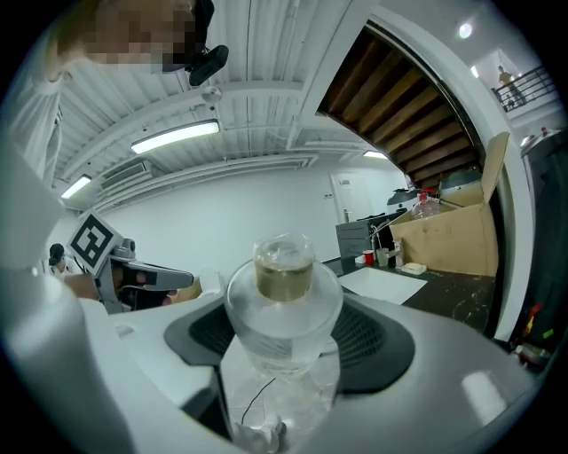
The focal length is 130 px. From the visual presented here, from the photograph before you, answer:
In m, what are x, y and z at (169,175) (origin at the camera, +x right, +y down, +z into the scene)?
(-2.038, -0.908, 1.889)

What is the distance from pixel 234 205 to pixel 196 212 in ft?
2.600

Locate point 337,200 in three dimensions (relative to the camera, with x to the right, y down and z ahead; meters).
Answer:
(1.257, -0.592, 3.014)

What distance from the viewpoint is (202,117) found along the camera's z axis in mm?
1383

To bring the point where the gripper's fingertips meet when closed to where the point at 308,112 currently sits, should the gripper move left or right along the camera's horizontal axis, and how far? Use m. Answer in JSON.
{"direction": "right", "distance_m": 0.330}

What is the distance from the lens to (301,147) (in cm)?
222.9

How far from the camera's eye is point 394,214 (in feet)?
3.736

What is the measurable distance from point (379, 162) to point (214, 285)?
5355mm

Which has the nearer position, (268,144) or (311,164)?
(268,144)

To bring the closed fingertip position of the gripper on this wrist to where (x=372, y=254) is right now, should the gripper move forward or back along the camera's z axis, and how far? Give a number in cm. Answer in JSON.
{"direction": "forward", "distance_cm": 73.3}

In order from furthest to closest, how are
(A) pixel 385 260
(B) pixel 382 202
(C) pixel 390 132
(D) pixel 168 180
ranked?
1. (B) pixel 382 202
2. (D) pixel 168 180
3. (C) pixel 390 132
4. (A) pixel 385 260

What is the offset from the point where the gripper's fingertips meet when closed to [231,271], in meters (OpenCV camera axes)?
(-1.023, 0.840, 2.332)

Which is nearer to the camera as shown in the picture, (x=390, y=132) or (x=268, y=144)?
(x=390, y=132)

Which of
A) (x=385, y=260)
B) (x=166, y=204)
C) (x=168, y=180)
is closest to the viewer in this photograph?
(x=385, y=260)

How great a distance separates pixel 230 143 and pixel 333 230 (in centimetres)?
275.3

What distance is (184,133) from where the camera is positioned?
4.001ft

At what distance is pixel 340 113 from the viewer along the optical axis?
1.565 meters

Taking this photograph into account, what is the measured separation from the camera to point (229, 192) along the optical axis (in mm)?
2558

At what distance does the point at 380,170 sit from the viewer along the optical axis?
341.6 centimetres

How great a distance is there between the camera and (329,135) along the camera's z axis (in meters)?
2.306

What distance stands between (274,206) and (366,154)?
2499mm

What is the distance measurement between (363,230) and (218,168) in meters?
2.467

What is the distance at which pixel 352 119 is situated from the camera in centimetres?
150.6

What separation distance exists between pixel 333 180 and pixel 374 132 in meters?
1.497

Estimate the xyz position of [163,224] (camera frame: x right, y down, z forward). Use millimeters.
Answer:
(-2489, -24, 2233)

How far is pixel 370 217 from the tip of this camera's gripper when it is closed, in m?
1.796

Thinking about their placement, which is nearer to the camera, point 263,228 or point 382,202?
point 263,228
